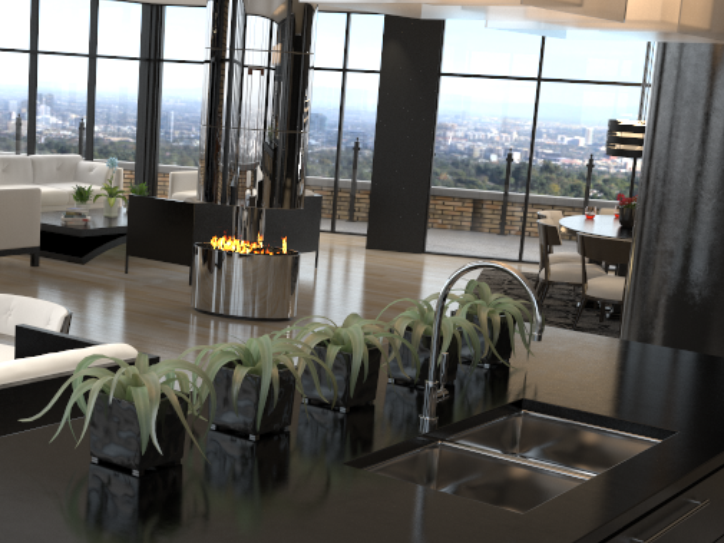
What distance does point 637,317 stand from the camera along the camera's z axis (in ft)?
17.8

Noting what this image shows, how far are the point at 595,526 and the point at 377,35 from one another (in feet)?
45.2

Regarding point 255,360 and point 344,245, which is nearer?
point 255,360

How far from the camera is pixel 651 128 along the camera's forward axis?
535 cm

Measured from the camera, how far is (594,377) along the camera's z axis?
3789 mm

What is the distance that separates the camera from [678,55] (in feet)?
17.1

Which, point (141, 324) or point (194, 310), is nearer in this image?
point (141, 324)

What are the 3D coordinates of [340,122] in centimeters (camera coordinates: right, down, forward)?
(-28, -186, 1598)

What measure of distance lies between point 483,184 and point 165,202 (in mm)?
4497

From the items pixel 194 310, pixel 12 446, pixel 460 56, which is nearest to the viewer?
pixel 12 446

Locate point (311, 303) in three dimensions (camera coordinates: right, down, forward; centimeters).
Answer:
(-44, 27, 1094)

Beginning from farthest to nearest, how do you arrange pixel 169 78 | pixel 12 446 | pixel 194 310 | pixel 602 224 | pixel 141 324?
pixel 169 78, pixel 602 224, pixel 194 310, pixel 141 324, pixel 12 446

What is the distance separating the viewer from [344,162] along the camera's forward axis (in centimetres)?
1608

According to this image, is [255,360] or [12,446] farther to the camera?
[255,360]

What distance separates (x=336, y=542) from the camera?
2239 mm

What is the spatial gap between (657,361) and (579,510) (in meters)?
1.64

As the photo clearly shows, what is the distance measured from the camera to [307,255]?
548 inches

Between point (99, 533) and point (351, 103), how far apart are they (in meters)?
14.0

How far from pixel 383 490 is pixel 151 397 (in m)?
0.51

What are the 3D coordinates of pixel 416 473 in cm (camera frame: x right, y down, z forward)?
(13, 48, 301)

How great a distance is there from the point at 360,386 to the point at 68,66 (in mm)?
12754

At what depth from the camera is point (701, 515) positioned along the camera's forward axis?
3.01 m

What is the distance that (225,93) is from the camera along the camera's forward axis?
972cm
